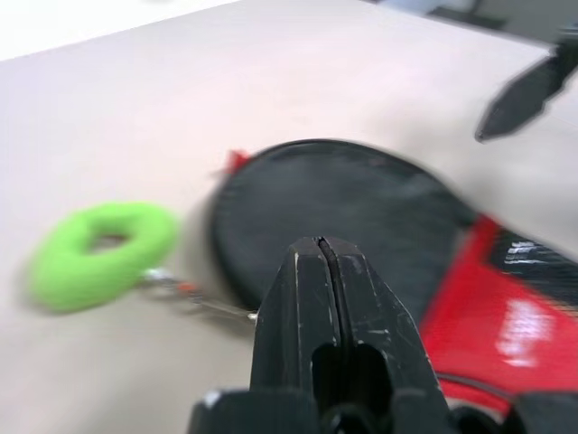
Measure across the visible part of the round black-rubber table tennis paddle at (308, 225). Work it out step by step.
Actual size ≈ 16.1 cm
Edges: (209, 218), (461, 237)
Apparent size = √((461 − 209)² + (237 − 218)²) = 253 px
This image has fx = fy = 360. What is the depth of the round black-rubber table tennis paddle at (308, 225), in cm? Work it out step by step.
Depth = focal length × actual size / apparent size = 360 × 16.1 / 253 = 22.9 cm
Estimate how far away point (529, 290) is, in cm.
19.3
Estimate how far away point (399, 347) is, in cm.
6.0
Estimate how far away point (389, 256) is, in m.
0.206
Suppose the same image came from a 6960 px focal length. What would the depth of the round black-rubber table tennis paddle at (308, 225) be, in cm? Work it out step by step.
Depth = focal length × actual size / apparent size = 6960 × 16.1 / 253 = 442.9 cm
